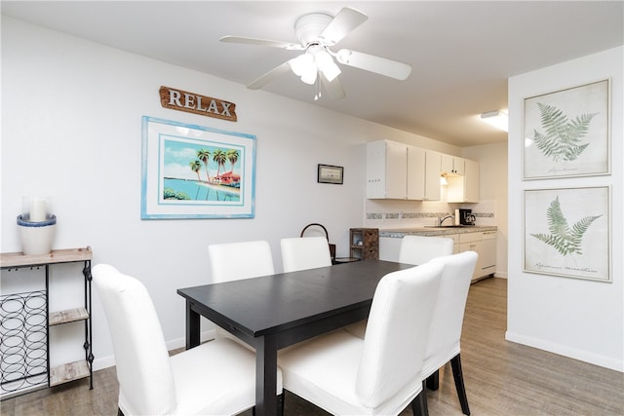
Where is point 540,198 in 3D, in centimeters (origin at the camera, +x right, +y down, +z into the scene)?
(196, -8, 279)

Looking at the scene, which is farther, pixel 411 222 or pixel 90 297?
pixel 411 222

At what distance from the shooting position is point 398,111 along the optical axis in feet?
12.9

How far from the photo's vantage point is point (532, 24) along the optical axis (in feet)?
6.88

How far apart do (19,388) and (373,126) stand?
428 centimetres

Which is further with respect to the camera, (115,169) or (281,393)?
(115,169)

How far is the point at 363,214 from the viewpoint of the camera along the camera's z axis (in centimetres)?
435

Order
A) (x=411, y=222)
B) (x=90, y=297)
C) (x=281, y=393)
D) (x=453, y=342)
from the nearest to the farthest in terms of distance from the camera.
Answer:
1. (x=281, y=393)
2. (x=453, y=342)
3. (x=90, y=297)
4. (x=411, y=222)

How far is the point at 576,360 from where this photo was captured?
101 inches

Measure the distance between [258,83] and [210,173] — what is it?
1.09 meters

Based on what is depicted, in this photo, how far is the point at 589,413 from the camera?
74.5 inches

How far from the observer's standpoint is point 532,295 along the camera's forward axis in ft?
9.36

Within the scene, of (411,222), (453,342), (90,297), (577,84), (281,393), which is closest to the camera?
(281,393)

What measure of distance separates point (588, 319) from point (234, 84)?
11.8ft

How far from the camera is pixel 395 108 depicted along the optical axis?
12.6 feet

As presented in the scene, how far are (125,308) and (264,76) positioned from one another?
154cm

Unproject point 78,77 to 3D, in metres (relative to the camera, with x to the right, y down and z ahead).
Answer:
(-1.65, -0.93, 2.30)

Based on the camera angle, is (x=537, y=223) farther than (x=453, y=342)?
Yes

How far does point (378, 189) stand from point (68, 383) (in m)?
3.52

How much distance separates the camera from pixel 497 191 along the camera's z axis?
5.70 meters

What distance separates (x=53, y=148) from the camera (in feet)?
7.22

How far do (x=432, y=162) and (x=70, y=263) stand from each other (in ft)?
14.7

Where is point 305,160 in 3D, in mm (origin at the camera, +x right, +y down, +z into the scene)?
(-71, -538, 3654)
